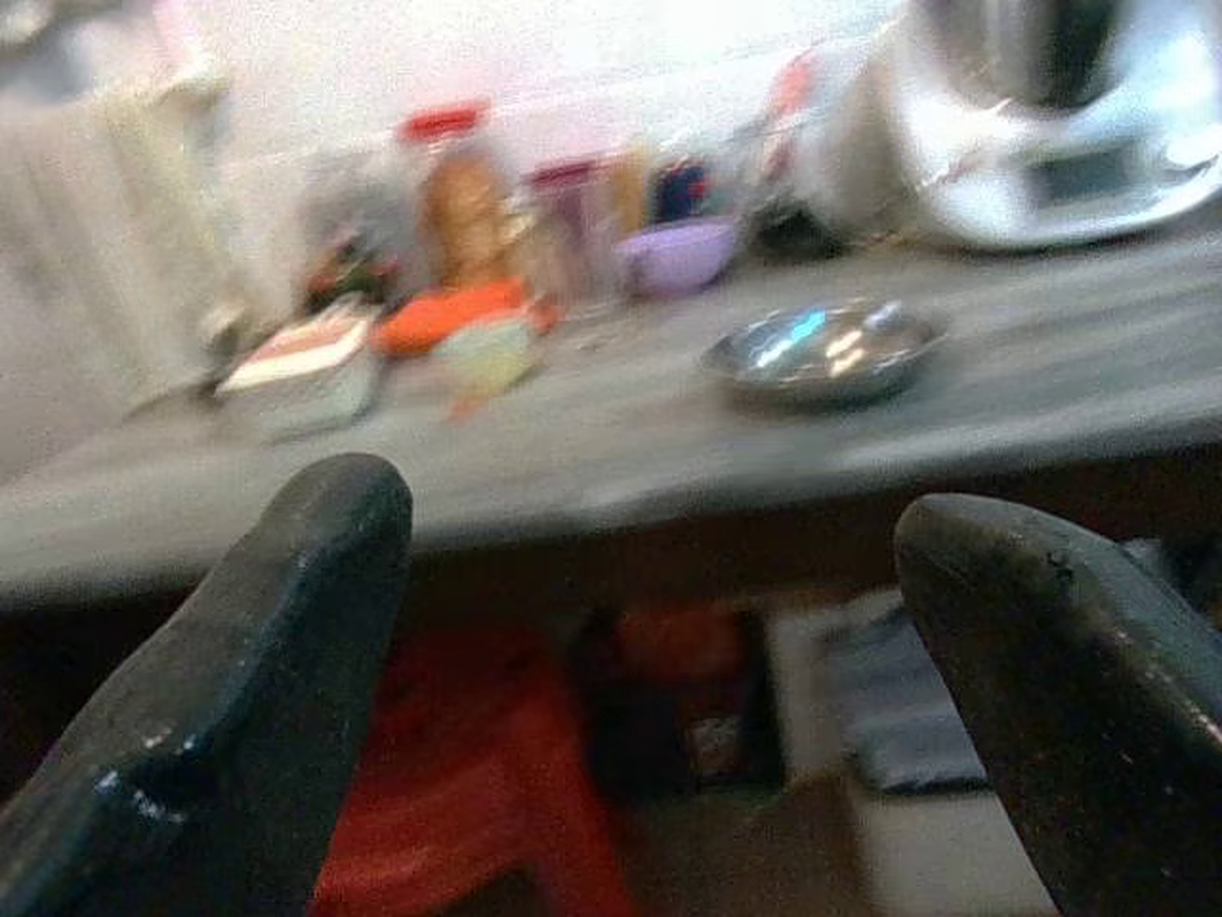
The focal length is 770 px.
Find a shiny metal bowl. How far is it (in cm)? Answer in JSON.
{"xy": [821, 352], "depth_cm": 57.4}
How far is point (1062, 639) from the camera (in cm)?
6.9
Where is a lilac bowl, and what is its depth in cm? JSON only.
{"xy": [673, 258], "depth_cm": 85.6}
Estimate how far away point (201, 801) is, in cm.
5.6
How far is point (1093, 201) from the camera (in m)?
0.740
